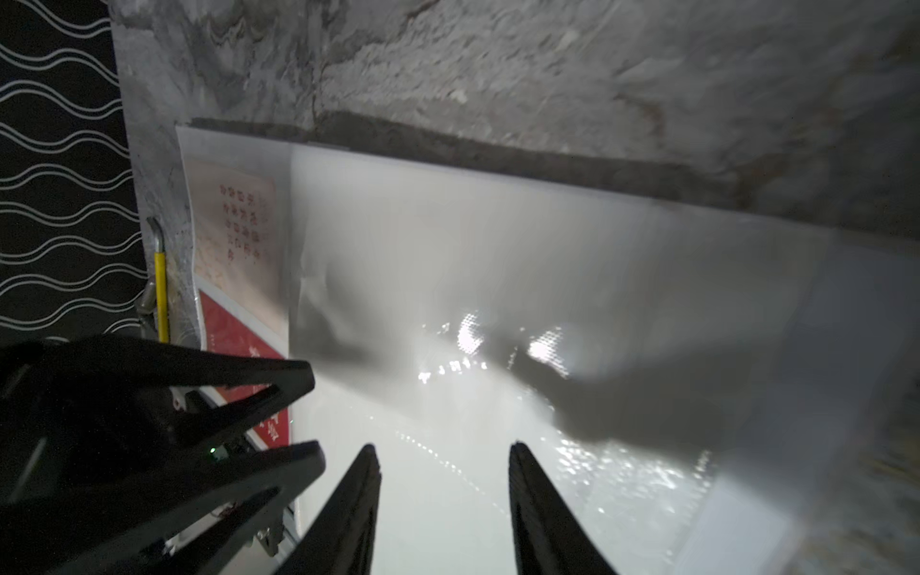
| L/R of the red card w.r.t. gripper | Left. |
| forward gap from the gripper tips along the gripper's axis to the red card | 15.6 centimetres. |
